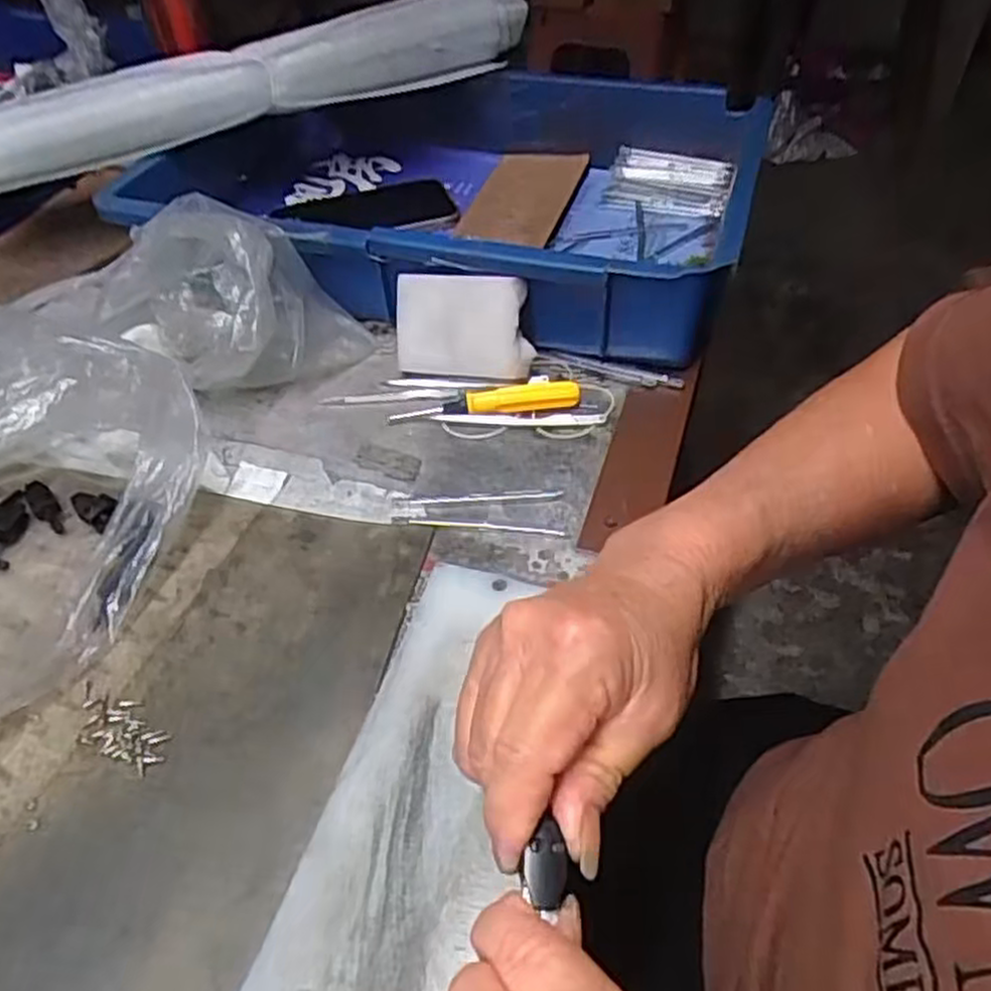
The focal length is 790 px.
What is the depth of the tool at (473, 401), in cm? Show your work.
Opposite edges: (392, 415), (581, 398)
Real size across the view ~ 11.6 cm
Size in pixels = sqrt((581 - 392)**2 + (415 - 398)**2) = 190 px
Depth = focal length * real size / size in pixels = 790 * 11.6 / 190 = 48.2 cm
